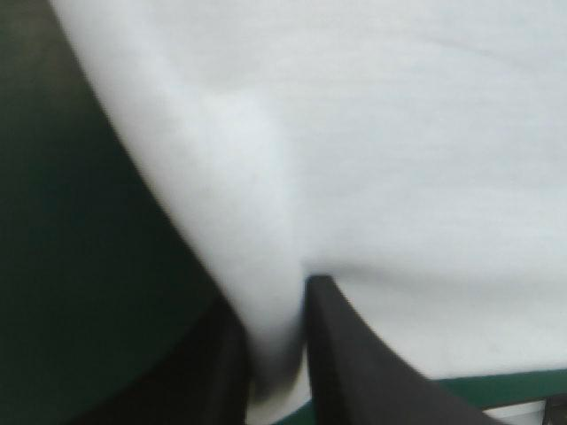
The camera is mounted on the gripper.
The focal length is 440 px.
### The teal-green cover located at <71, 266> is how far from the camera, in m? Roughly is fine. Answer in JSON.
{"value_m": 0.10}

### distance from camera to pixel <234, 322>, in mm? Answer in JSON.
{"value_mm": 90}

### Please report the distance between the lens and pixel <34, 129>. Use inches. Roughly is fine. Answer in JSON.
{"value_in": 3}

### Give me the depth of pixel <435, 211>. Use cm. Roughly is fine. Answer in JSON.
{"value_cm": 12}

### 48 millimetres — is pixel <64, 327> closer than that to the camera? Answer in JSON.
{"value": false}

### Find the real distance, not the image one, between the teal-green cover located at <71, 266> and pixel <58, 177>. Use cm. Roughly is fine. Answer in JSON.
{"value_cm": 2}

